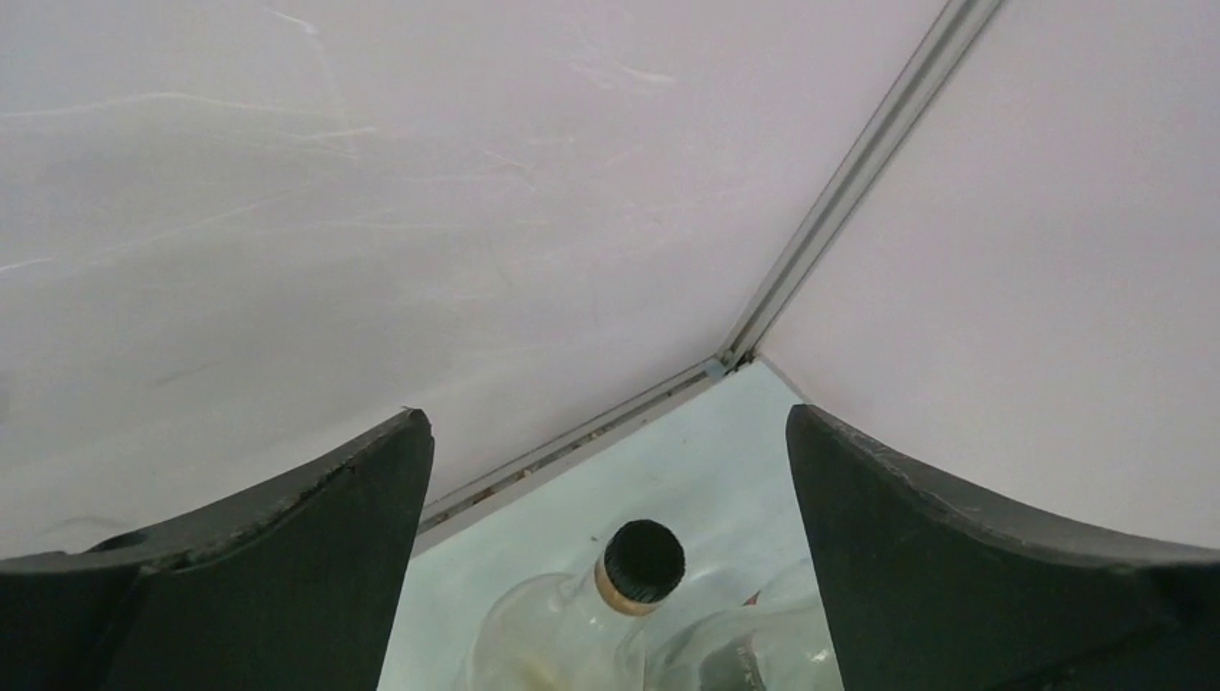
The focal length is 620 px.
Q: I'm curious how wide the black cap near (646, 557) is. Roughly is fine.
A: Approximately 1 inch.
